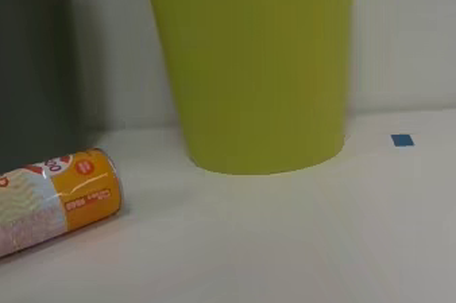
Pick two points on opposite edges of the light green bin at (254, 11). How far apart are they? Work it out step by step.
Real size ≈ 16.6 cm
Edge pixels: (158, 26), (350, 26)
Apparent size = 350 − 158 = 192 px
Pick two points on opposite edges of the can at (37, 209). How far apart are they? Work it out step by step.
Real size ≈ 5.3 cm
Edge pixels: (22, 167), (49, 239)
Apparent size = √((49 − 22)² + (239 − 167)²) = 77 px
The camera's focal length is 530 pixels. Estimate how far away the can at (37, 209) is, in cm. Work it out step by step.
Distance = focal length × real size / apparent size = 530 × 5.3 / 77 = 36.5 cm
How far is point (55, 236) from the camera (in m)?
0.375
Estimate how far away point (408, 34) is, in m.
0.603
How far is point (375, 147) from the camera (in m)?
0.522
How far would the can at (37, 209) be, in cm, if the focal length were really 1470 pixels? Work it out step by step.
Distance = focal length × real size / apparent size = 1470 × 5.3 / 77 = 101.2 cm
